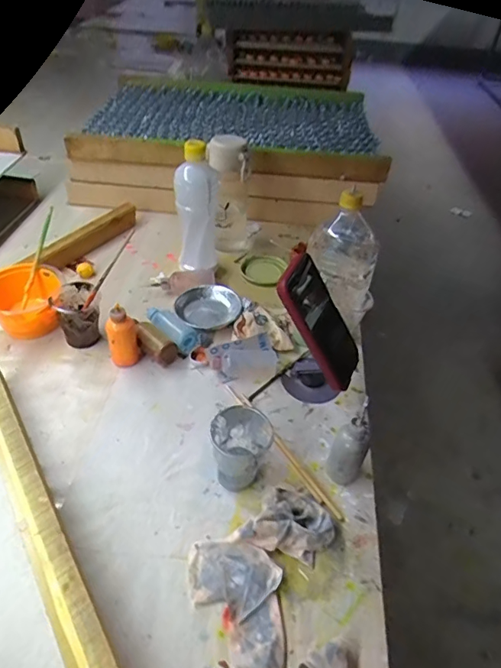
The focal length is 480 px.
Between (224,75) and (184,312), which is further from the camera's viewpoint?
(224,75)

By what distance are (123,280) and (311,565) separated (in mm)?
536

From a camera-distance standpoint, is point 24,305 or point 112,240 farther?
point 112,240

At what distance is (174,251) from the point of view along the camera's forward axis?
33.41 inches

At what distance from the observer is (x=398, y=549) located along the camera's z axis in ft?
4.53

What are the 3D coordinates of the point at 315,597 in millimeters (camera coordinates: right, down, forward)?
(62, 249, 452)

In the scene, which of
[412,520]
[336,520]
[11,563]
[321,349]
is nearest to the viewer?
[11,563]

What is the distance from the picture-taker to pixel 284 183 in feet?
2.96

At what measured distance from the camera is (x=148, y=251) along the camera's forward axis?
2.884 ft

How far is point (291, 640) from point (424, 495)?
1.26m

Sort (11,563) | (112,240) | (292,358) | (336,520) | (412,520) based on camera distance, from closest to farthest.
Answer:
1. (11,563)
2. (336,520)
3. (292,358)
4. (112,240)
5. (412,520)

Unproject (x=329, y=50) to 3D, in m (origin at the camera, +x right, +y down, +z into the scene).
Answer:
(0.234, -0.838, 1.413)

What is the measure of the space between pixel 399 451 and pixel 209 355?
1.24 meters

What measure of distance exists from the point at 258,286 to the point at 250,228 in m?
0.19

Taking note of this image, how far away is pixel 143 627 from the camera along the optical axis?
42.8 cm

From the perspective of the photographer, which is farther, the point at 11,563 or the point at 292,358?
the point at 292,358

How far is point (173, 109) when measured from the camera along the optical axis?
41.05 inches

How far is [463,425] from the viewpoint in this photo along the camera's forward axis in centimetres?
175.9

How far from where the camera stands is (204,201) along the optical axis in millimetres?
700

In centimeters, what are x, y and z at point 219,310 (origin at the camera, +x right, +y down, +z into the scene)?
(-4.8, -3.6, 74.0)

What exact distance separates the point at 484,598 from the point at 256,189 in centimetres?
125.0

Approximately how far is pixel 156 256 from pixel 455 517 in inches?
49.07

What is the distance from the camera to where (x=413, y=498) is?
60.59 inches
